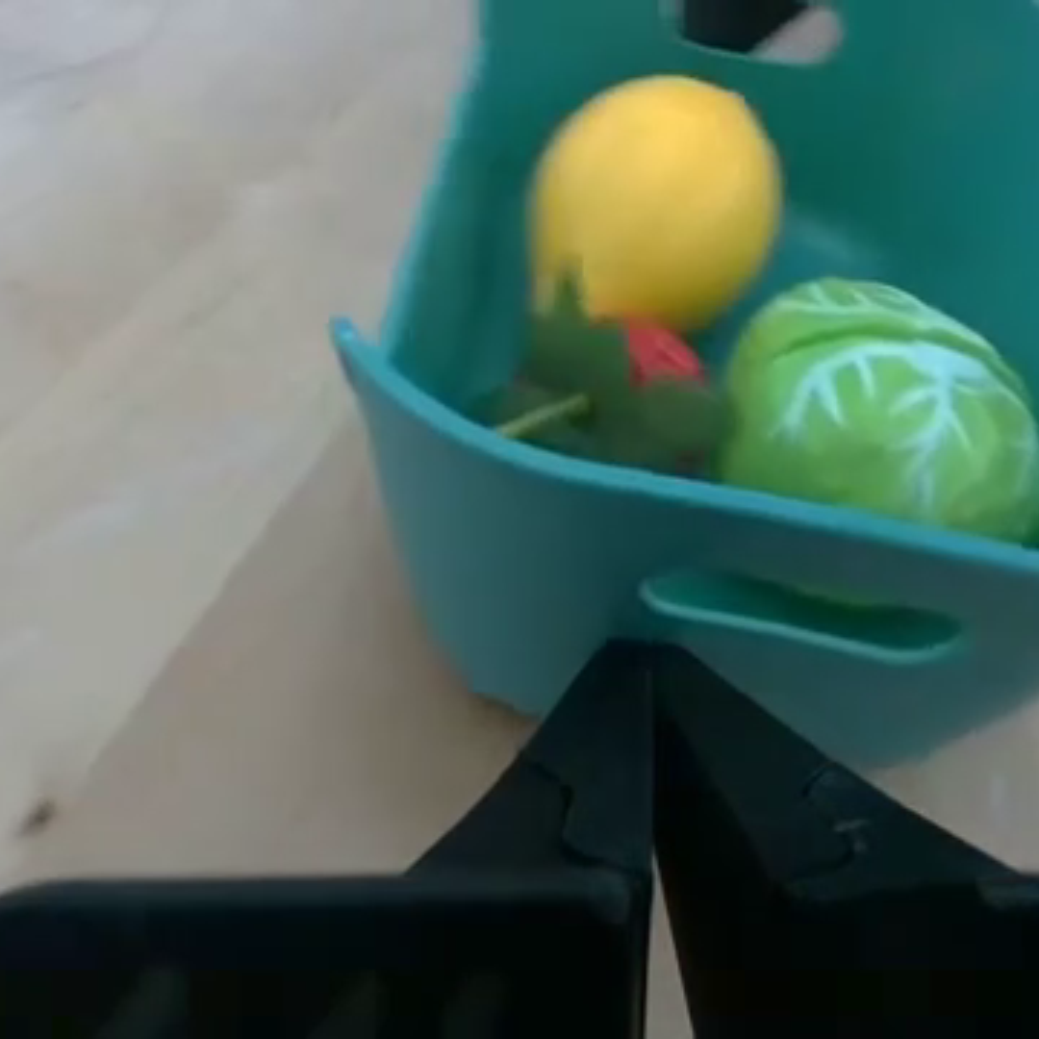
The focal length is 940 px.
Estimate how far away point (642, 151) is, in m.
0.15
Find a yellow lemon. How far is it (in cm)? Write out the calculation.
Pixel: (659, 163)
Edges: (539, 178), (777, 220)
Size in the image = √((777 − 539)² + (220 − 178)²) = 242 px
True size ≈ 4.3 cm
Depth = focal length × true size ÷ size in the image = 940 × 4.3 ÷ 242 = 16.7 cm
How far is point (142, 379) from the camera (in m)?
0.16
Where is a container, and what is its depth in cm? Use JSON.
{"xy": [979, 197], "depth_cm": 17.8}
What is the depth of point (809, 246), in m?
0.20
